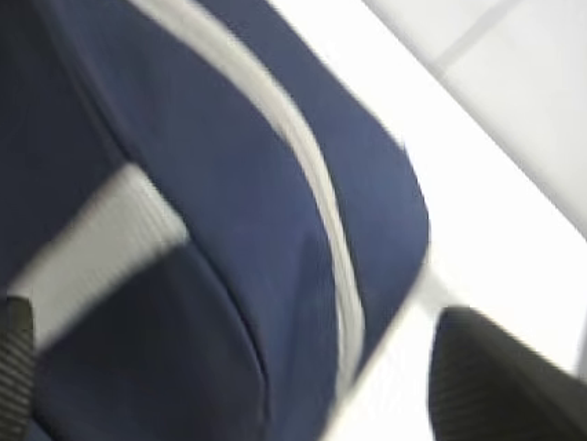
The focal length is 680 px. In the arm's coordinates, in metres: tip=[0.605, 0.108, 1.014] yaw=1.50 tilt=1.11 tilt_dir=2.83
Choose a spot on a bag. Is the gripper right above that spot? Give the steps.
Bag: pixel (132, 164)
Going straight down, the gripper lands: below the image
Offset right in the image ≈ -0.019 m
Offset up in the image ≈ 0.058 m
Image right, in the arm's axes = (cos(yaw), sin(yaw)) = (cos(1.50), sin(1.50)) = (0.071, 0.997)
Image up, in the arm's axes = (-sin(yaw), cos(yaw)) = (-0.997, 0.071)
Move = offset right × image right + offset up × image up = -0.019 × (0.071, 0.997) + 0.058 × (-0.997, 0.071) = (-0.059, -0.015) m
Target = tip + move = (0.605, 0.108) + (-0.059, -0.015) = (0.546, 0.093) m
Distance to move = √((-0.059)² + (-0.015)²) = 0.061 m
Lined up (within 0.02 m)? 0.061 ≥ 0.02, so no
